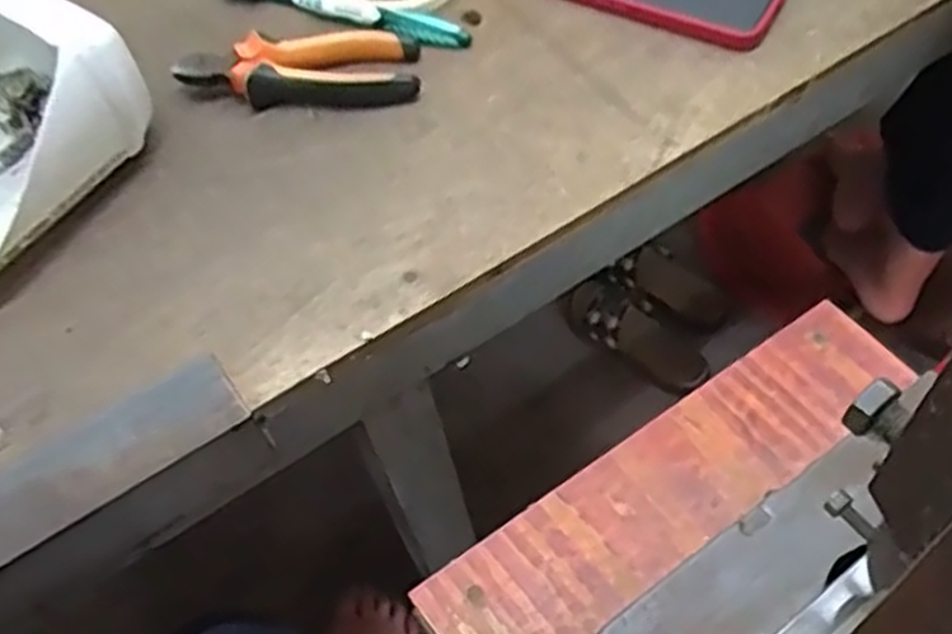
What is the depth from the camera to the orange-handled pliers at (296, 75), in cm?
57.5
